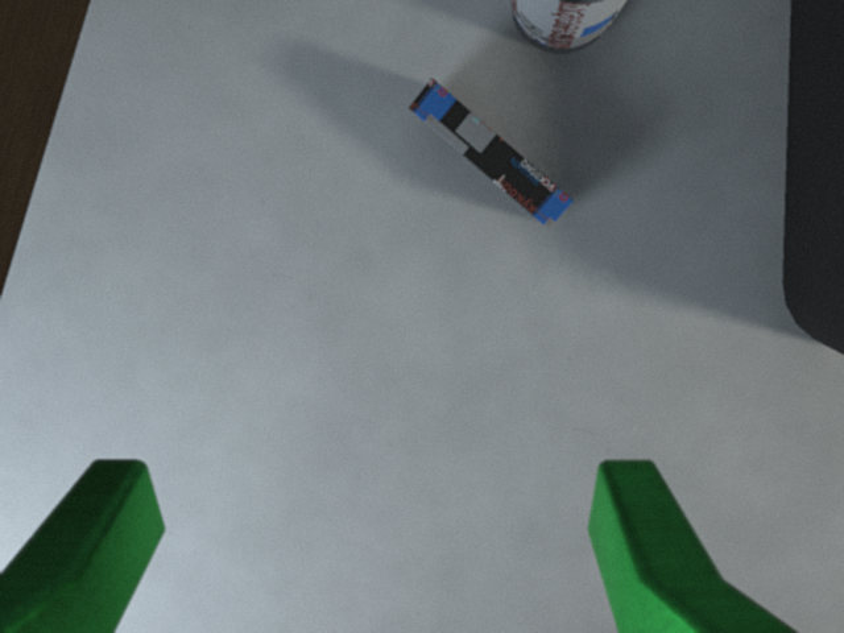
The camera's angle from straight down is 15 deg.
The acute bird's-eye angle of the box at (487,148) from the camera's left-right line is 40 deg.
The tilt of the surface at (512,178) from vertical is 90 deg.
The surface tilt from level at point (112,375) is 0 deg.
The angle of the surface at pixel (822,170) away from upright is 0 deg.
